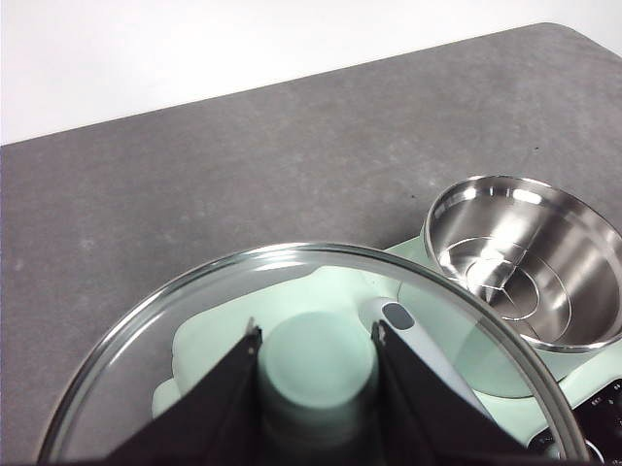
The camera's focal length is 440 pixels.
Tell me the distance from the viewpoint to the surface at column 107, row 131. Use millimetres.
About 580 mm.
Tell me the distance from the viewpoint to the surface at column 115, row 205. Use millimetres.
About 500 mm.
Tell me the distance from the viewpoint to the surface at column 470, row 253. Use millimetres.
About 389 mm.
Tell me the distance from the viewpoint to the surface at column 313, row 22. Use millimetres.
About 643 mm.
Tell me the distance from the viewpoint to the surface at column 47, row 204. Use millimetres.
About 493 mm.
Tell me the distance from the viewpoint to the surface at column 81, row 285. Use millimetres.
About 431 mm.
